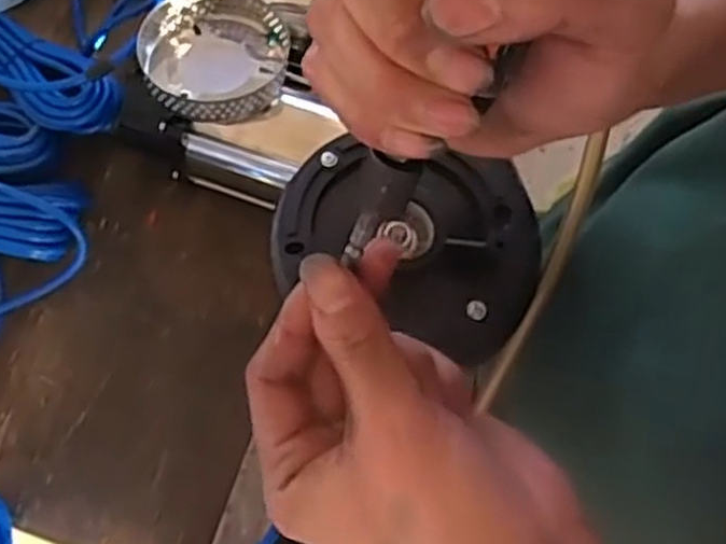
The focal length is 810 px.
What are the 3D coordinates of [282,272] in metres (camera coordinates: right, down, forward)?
(-0.037, -0.001, 0.371)

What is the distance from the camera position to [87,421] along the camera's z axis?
23.15 inches

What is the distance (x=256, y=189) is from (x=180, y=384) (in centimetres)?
15.2

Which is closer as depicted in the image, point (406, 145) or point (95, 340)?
point (406, 145)

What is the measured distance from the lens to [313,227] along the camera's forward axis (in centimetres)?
37.2

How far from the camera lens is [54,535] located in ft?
1.865

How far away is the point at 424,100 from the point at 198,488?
43.8 centimetres

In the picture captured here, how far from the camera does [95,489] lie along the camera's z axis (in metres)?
0.576

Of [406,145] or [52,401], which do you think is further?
[52,401]

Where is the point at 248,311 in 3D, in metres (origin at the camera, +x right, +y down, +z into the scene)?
(-0.088, 0.028, 0.614)

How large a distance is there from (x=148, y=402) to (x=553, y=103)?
1.454 feet

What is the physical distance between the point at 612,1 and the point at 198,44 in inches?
17.10

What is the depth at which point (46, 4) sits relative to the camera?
662 millimetres

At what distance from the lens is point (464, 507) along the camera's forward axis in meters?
0.264

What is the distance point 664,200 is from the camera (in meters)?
0.393

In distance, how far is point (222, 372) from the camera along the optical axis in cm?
60.2

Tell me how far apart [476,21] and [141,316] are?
47.5 centimetres

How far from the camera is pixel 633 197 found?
0.409 meters

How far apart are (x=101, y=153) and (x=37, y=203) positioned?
0.265 ft

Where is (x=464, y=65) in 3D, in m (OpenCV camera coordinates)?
(0.025, -0.051, 0.199)
